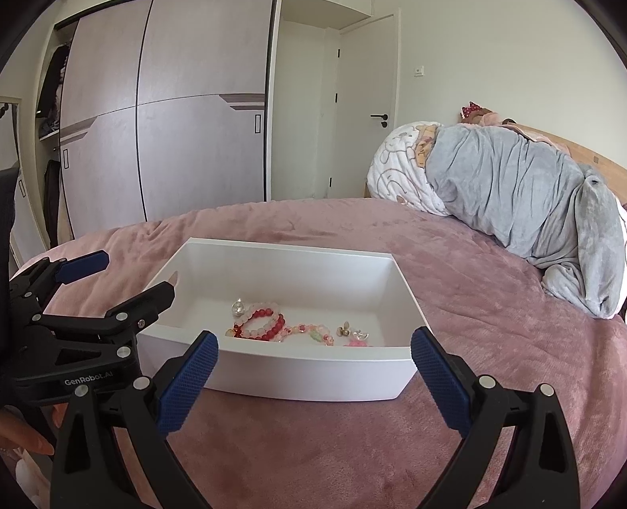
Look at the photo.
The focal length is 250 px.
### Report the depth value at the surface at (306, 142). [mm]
2340

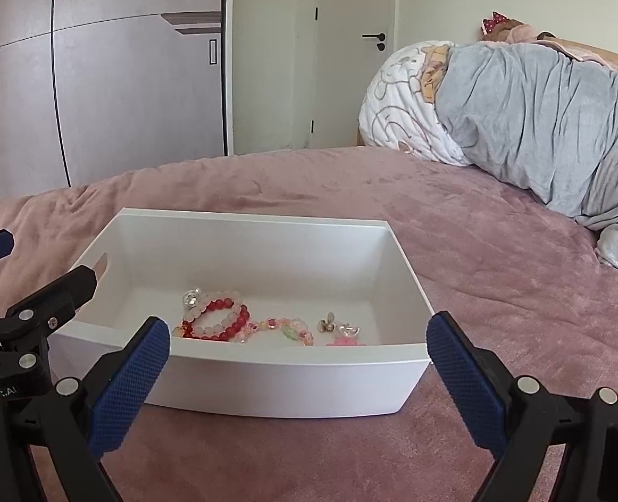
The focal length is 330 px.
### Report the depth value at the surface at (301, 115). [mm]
2504

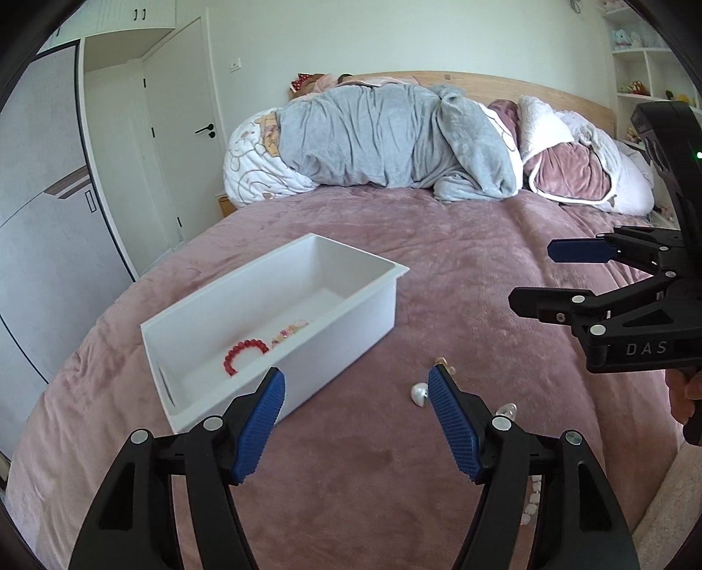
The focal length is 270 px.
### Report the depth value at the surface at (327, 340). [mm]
256

